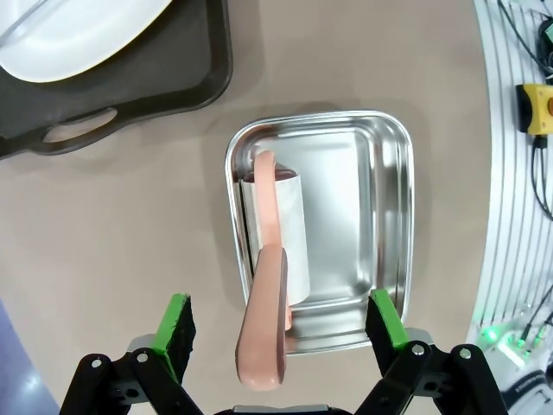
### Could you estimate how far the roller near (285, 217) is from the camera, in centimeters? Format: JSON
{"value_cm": 22.1}

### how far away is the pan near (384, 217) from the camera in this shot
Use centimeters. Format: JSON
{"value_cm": 25.4}

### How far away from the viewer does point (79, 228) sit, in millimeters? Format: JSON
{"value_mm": 268}

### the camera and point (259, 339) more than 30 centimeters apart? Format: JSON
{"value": false}

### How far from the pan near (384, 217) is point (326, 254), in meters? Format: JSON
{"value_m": 0.062}

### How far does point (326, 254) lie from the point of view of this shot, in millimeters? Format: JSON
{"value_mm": 277}

